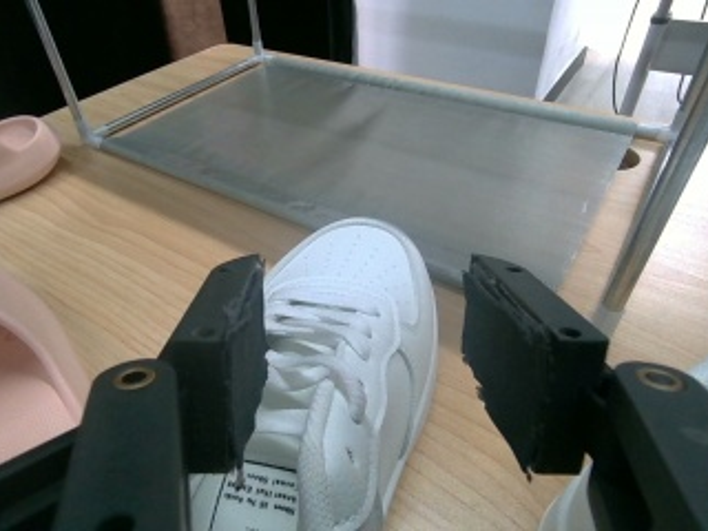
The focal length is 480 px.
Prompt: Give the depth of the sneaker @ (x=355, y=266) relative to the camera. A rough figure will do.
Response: The sneaker @ (x=355, y=266) sits about 23 centimetres away.

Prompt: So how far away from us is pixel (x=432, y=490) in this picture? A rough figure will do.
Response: Around 21 centimetres.

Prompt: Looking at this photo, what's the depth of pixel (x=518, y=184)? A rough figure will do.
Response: The depth is 38 centimetres.

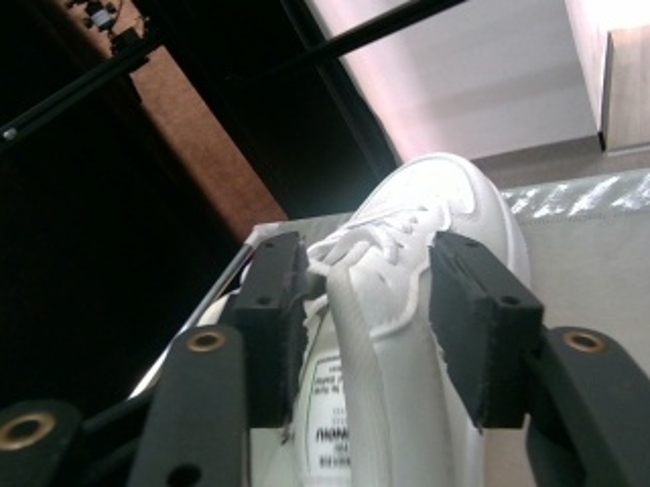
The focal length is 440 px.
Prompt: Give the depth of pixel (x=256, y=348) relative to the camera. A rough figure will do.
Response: Pixel (x=256, y=348) sits about 8 centimetres away.

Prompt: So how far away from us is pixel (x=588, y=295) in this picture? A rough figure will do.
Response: Around 19 centimetres.

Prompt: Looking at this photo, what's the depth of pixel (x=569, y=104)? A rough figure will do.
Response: The depth is 142 centimetres.

